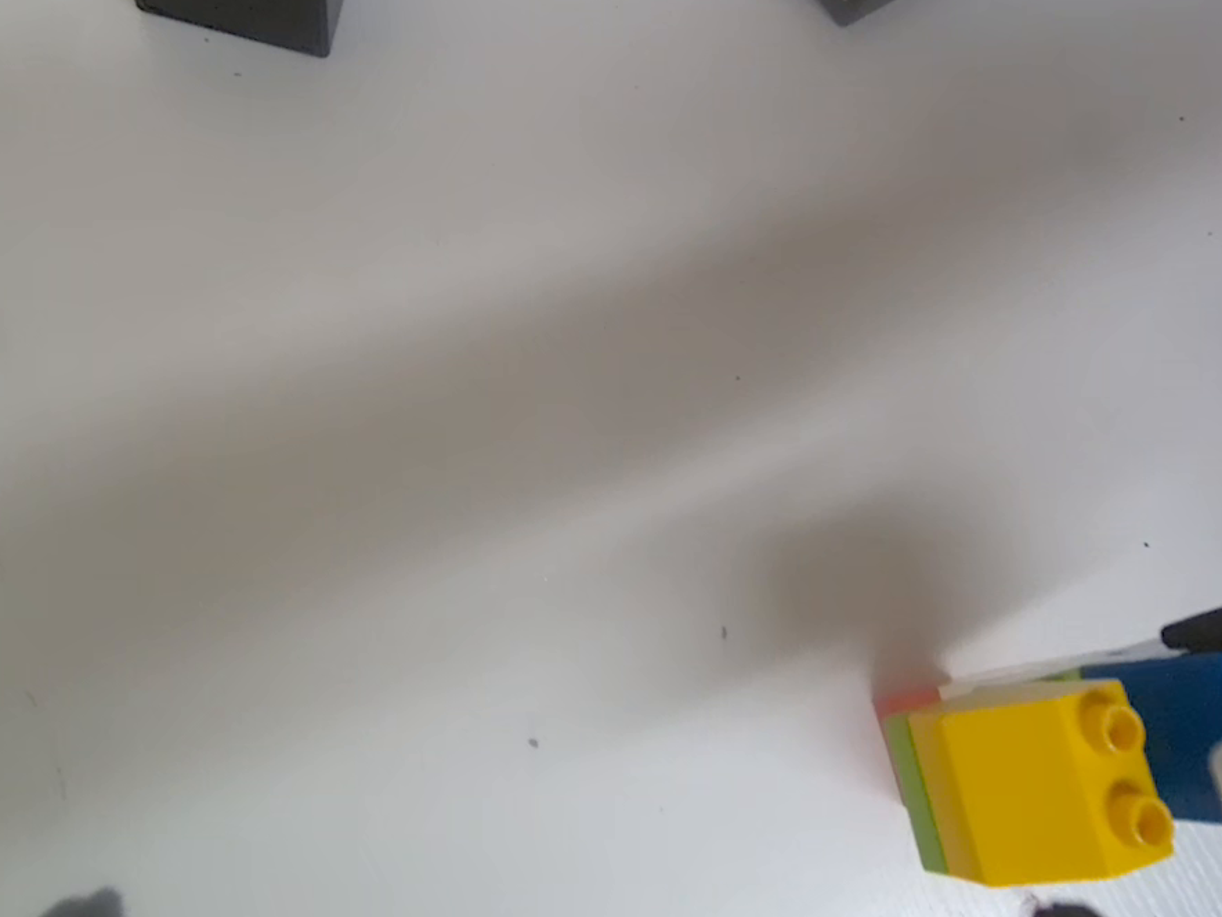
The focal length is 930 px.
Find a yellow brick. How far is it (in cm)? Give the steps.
Pixel: (1044, 801)
Edges: (933, 813), (1143, 759)
Apparent size = √((1143 − 933)² + (813 − 759)²) = 217 px
Actual size ≈ 5.0 cm
Depth = focal length × actual size / apparent size = 930 × 5.0 / 217 = 21.4 cm
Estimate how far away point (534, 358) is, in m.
0.316
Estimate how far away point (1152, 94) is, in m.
0.420
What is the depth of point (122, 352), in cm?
28.9
